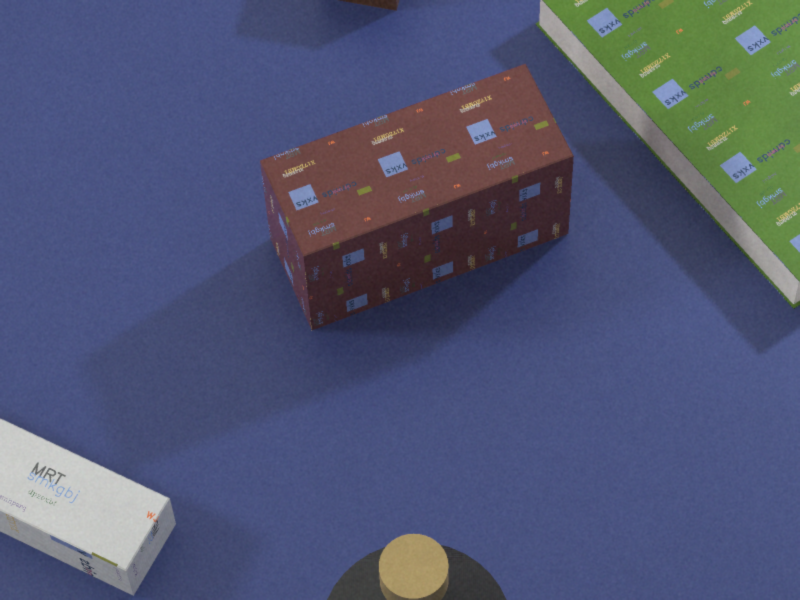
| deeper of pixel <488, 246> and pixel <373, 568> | pixel <488, 246> |
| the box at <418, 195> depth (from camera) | 1.49 metres |
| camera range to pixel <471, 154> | 1.50 metres |
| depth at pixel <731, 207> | 1.55 metres |
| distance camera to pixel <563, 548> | 1.49 metres |
